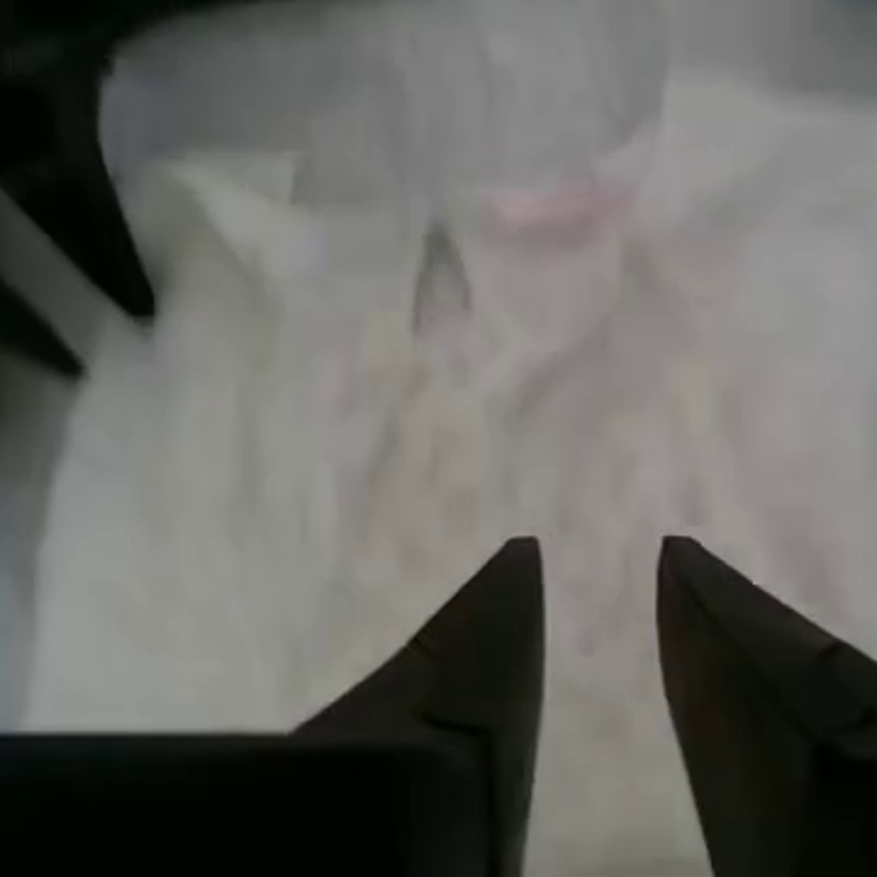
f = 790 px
How far are the pincers' tips from the white garment near (x=722, y=369) in mm? A rough figure will do. Say it as you would aloud.

one hundred thirty-four millimetres

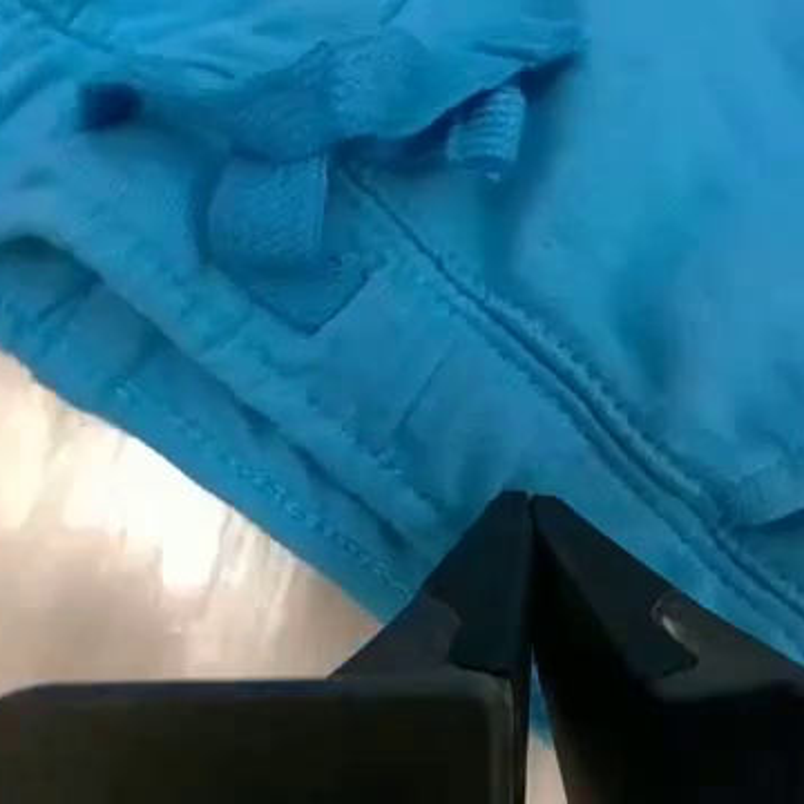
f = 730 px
How far are the pincers' tips from the blue fabric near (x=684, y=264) in mm? A rough figure will do. Say it as you would aloud.

fifty-seven millimetres

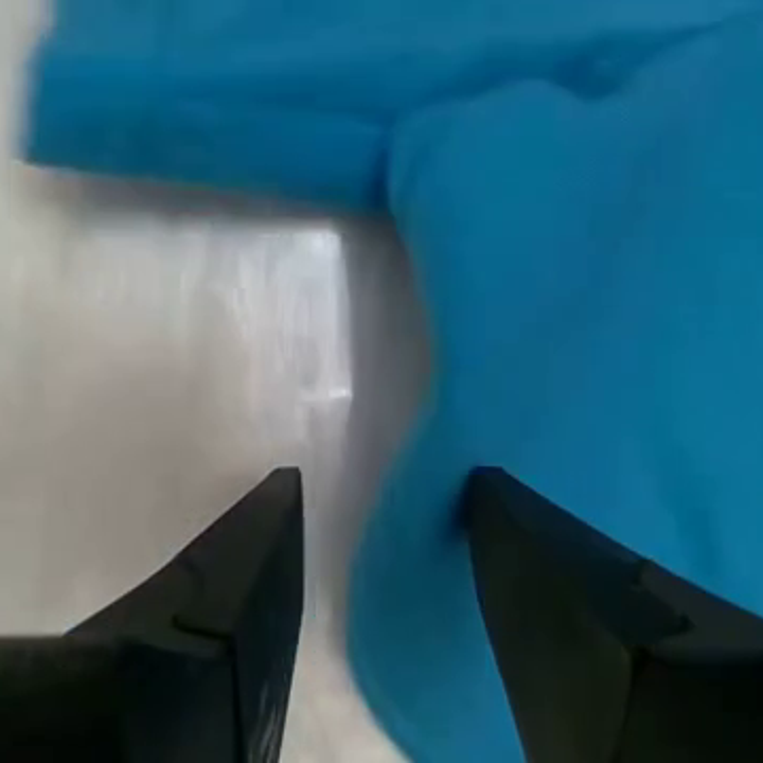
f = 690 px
How far are the pincers' tips from the blue cloth near (x=689, y=202) in mm? A rough figure will do. Say it as you would aloud.

eighty-five millimetres

